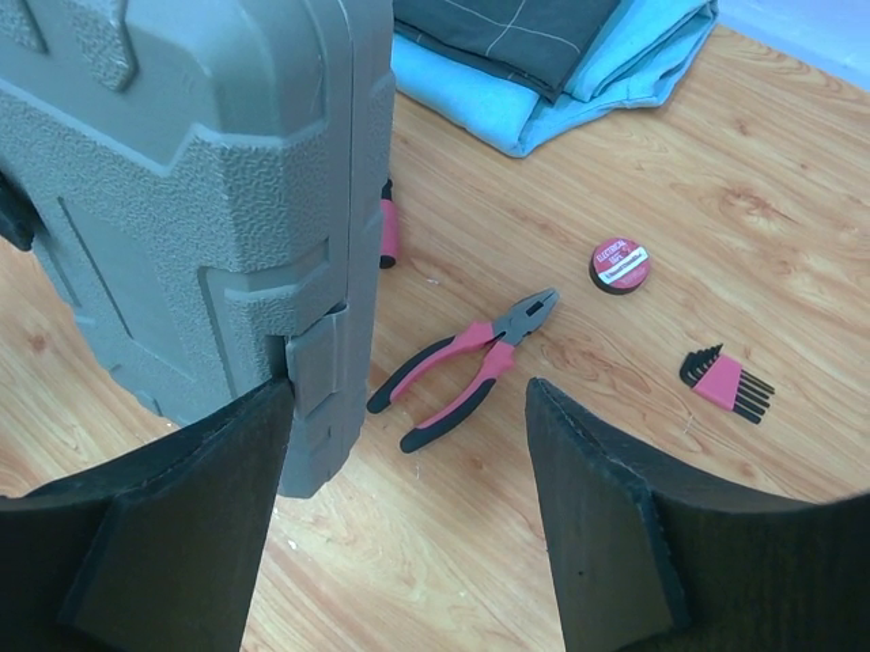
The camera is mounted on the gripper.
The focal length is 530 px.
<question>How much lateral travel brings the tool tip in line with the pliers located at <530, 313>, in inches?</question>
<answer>The side offset from the fingertips to the pliers located at <530, 313> works out to 3.1 in to the right.</answer>
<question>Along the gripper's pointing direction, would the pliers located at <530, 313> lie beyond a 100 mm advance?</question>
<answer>Yes.</answer>
